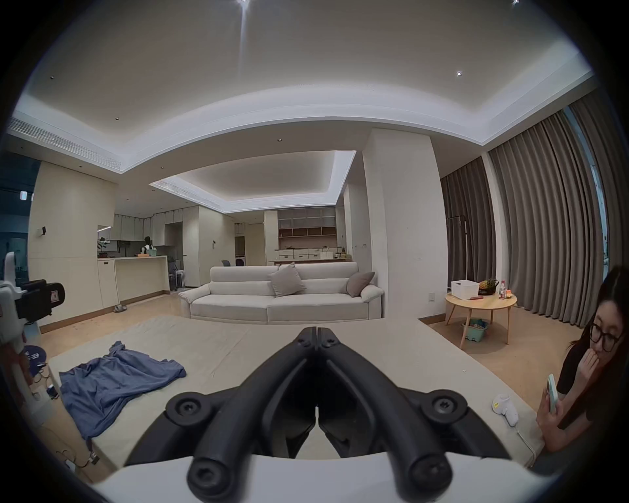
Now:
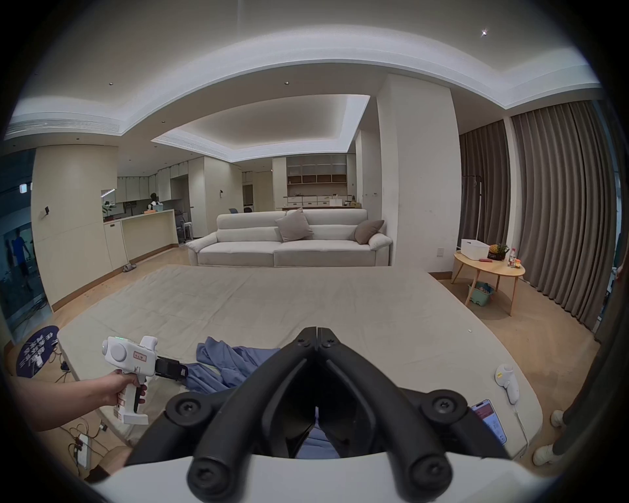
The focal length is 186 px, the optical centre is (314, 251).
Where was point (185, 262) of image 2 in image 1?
[177, 312]
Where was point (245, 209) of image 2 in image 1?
[237, 261]
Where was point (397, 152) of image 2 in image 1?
[384, 205]
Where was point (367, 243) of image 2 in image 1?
[359, 295]
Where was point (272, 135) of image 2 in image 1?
[264, 189]
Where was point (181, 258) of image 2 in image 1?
[172, 306]
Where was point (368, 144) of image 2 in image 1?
[356, 197]
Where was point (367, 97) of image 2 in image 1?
[353, 152]
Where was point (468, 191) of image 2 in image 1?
[453, 231]
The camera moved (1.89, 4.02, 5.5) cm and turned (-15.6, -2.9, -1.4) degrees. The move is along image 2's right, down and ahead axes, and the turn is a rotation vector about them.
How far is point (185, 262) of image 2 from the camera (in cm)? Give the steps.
Same point in image 1: (177, 312)
Lens distortion: too large to triangulate
Depth by eye ~ 277.1 cm
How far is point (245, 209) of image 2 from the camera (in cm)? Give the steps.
Same point in image 1: (237, 261)
Lens distortion: small
With the camera's turn undone = (237, 261) rotated by (15.6, 2.9, 1.4) degrees = (247, 208)
Disparity in x = 247 - 245 = 2 px, too small to triangulate
Depth by eye ~ 690.7 cm
